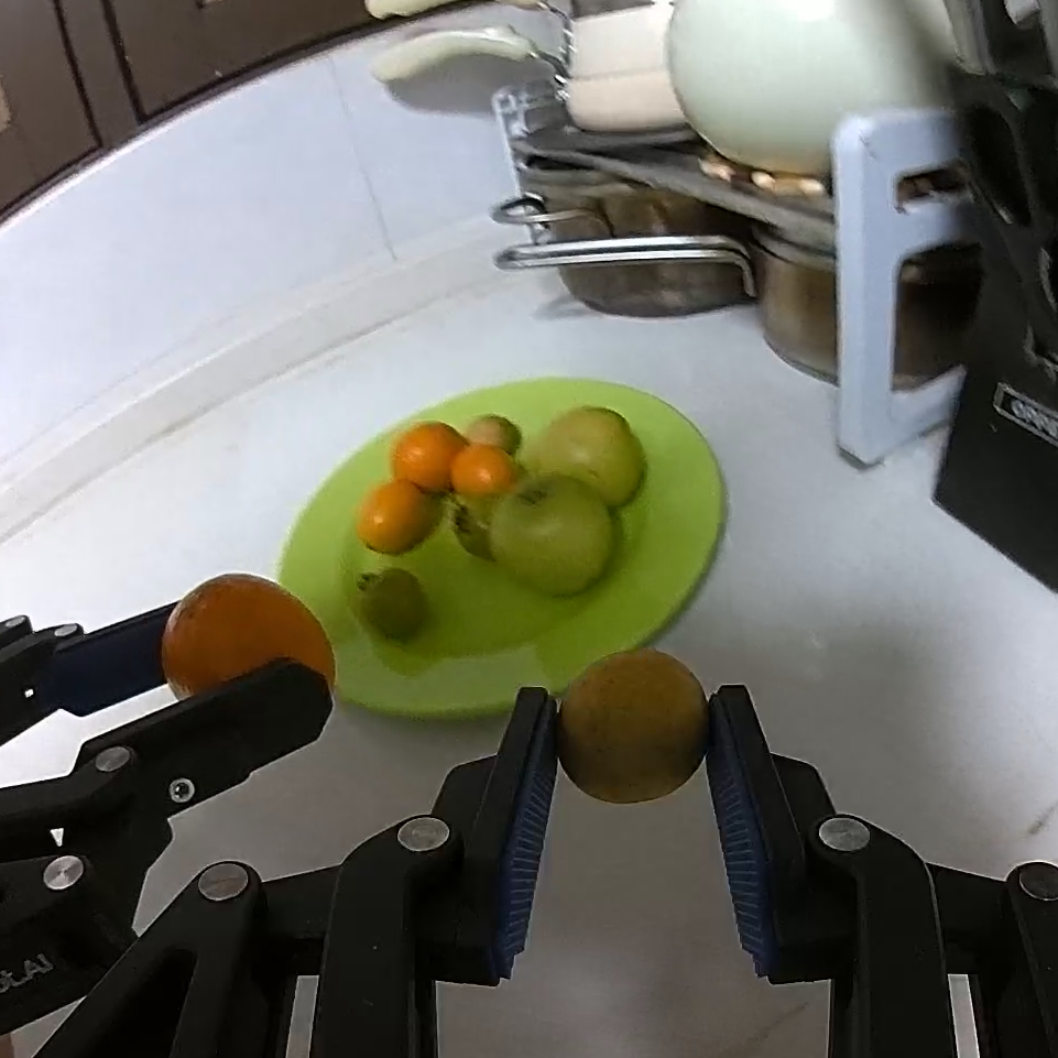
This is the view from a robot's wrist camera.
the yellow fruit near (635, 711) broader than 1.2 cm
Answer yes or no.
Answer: yes
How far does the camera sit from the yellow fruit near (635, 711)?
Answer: Somewhere near 10.9 cm.
